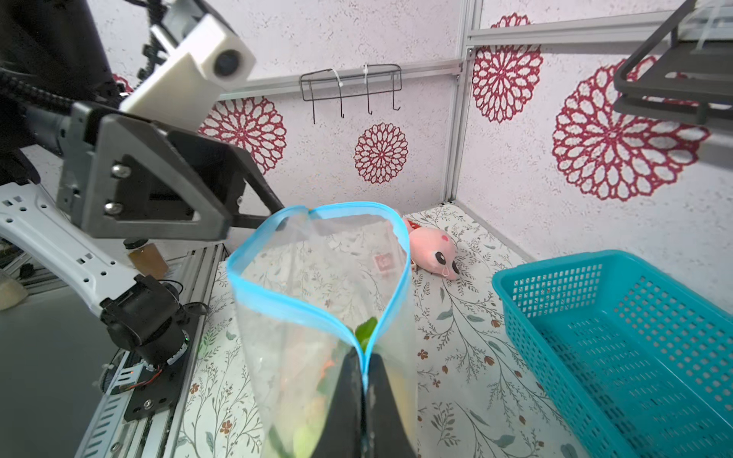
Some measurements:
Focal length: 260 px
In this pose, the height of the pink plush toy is 9.2 centimeters.
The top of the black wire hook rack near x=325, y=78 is 36.9 centimeters above the table.
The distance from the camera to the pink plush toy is 52.9 centimeters.
